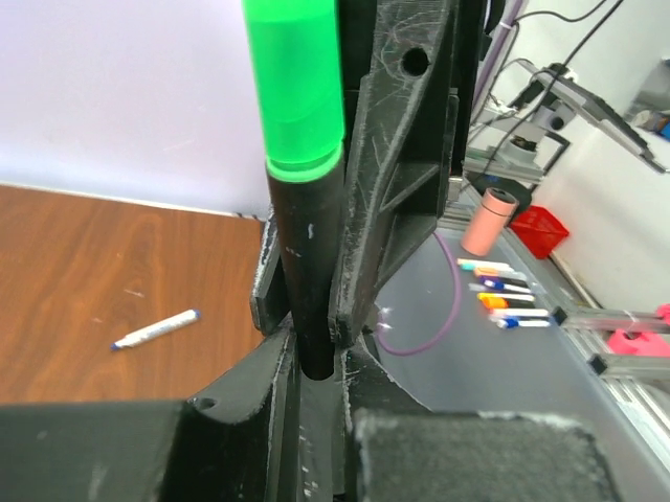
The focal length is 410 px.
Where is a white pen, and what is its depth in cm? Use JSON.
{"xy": [182, 319], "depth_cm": 53.2}
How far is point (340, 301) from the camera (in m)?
0.104
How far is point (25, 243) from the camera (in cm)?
56.9
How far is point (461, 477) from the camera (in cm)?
3.1
